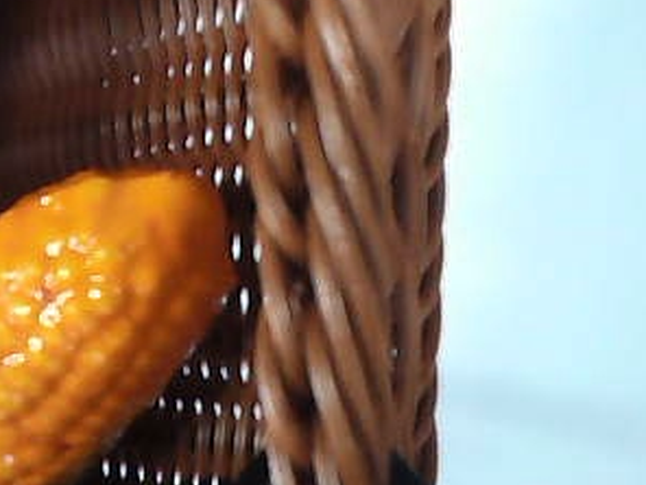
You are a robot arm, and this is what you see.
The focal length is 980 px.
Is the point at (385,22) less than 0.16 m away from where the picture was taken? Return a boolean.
True
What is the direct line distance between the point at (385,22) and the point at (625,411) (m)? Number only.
0.230
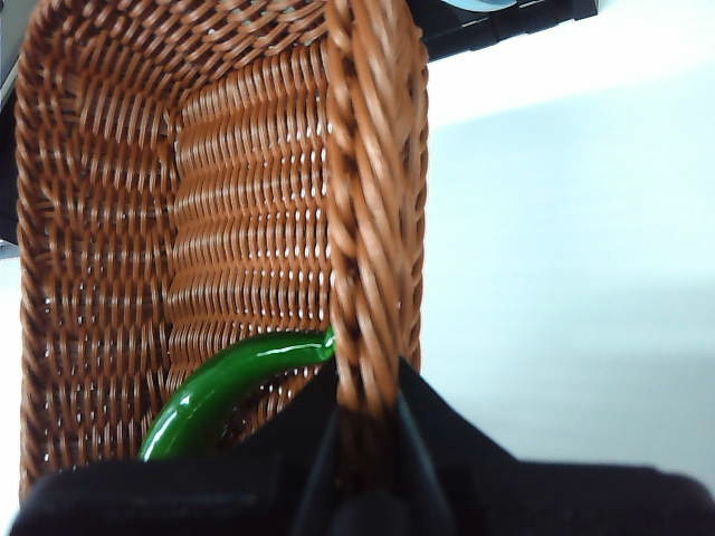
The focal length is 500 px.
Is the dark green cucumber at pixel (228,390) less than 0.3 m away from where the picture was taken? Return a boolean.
True
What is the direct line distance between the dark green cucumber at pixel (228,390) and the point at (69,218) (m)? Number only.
0.117
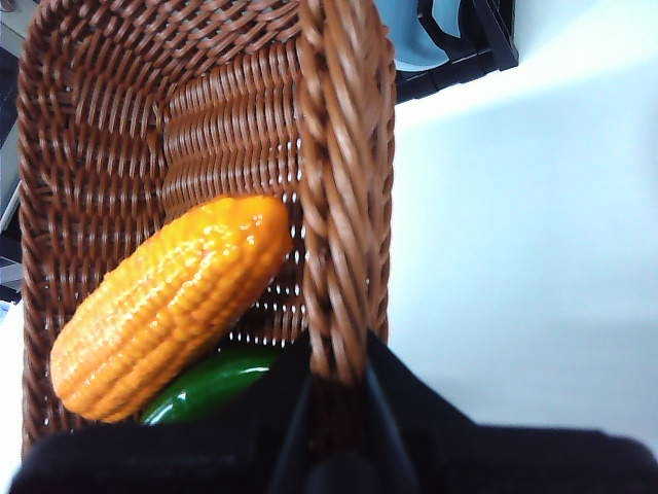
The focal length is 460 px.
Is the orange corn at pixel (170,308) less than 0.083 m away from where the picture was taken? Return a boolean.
False
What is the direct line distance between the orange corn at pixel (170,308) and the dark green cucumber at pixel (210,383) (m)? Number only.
0.030
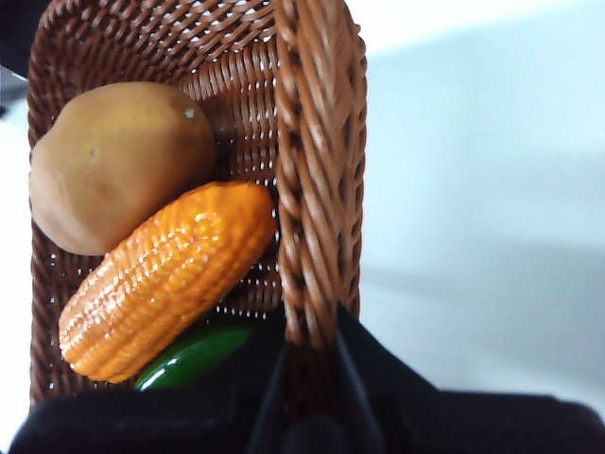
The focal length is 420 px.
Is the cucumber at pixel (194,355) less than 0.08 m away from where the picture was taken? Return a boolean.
False
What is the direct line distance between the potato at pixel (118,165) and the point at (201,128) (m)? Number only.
0.037
